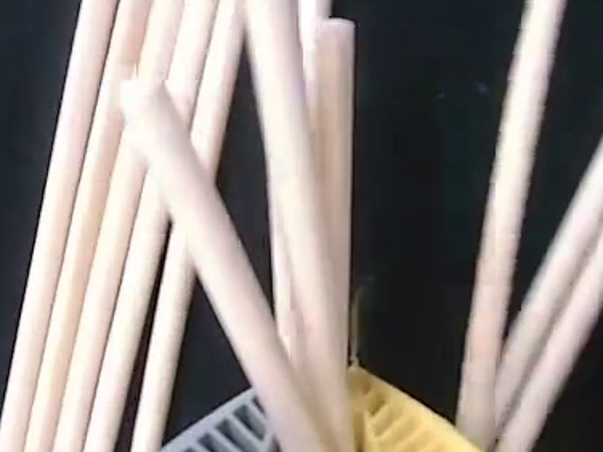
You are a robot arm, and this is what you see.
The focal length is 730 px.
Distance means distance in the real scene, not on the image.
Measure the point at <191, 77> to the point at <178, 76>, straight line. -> It's about 0.2 centimeters.
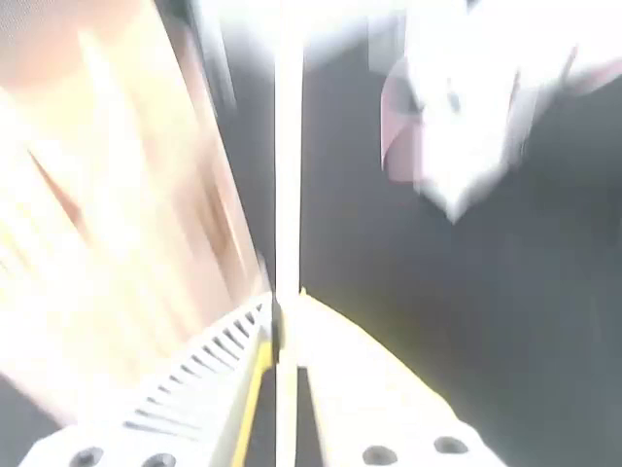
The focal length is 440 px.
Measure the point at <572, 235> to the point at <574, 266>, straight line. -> It's about 3.0 centimeters.
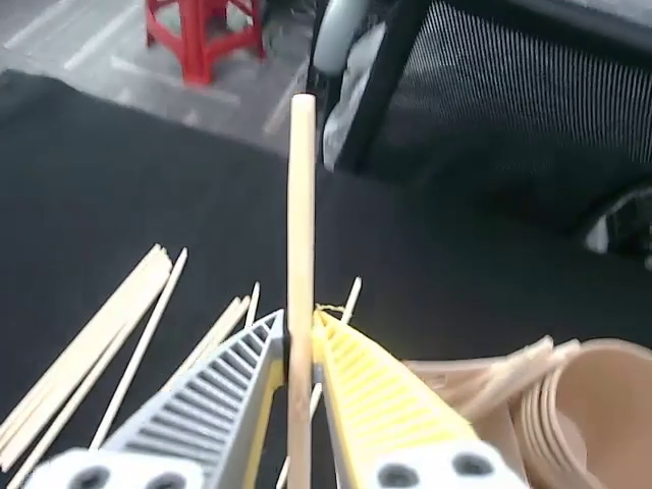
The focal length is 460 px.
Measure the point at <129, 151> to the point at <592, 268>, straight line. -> It's about 50.5 centimeters.
